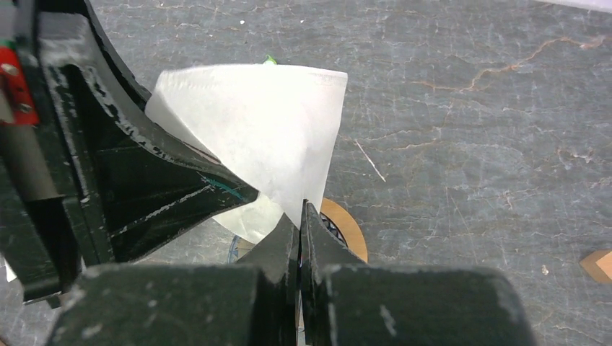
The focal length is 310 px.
**Question:** Identify the one closer to the camera: the spot at (240, 58) or the spot at (24, 257).
**Answer:** spot at (24, 257)

**Question:** What is the depth separation between the spot at (16, 22) and the spot at (132, 37), the farther of the two? Answer in cm. Just the number.
**Answer:** 44.8

**Question:** Which has the larger depth value, the spot at (353, 223) or the spot at (45, 219)?
**Answer:** spot at (353, 223)

**Question:** Would the spot at (589, 130) be more than 57 centimeters from the camera in this shot?
**Answer:** nope

**Question:** Distance of the spot at (353, 223) relative to the spot at (132, 37)? Answer in cm. Just the number.
**Answer:** 49.2

**Question:** I'd like to know the distance between the spot at (45, 219) and the spot at (240, 58). Answer in cm. Just the number.
**Answer:** 42.6

